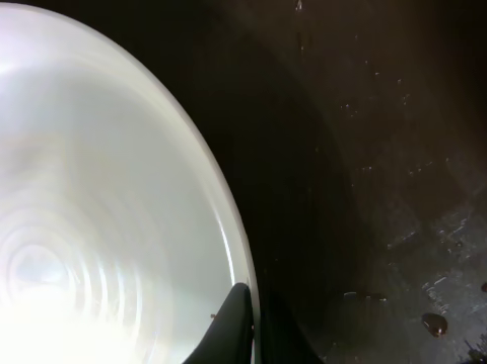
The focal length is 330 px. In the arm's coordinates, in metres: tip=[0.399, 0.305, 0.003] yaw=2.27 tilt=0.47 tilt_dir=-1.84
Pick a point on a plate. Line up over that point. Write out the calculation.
Plate: pixel (66, 204)
Going straight down, the gripper lands at: (264, 286)
Offset right in the image ≈ -0.081 m
Offset up in the image ≈ 0.023 m
Image right, in the arm's axes = (cos(yaw), sin(yaw)) = (cos(2.27), sin(2.27)) = (-0.644, 0.765)
Image up, in the arm's axes = (-sin(yaw), cos(yaw)) = (-0.765, -0.644)
Move = offset right · image right + offset up · image up = -0.081 · (-0.644, 0.765) + 0.023 · (-0.765, -0.644) = (0.035, -0.077) m
Goal = tip + move = (0.399, 0.305) + (0.035, -0.077) = (0.434, 0.228) m
Distance to move = √(0.035² + (-0.077)²) = 0.085 m
Already lined up (within 0.02 m)? 0.085 ≥ 0.02, so no
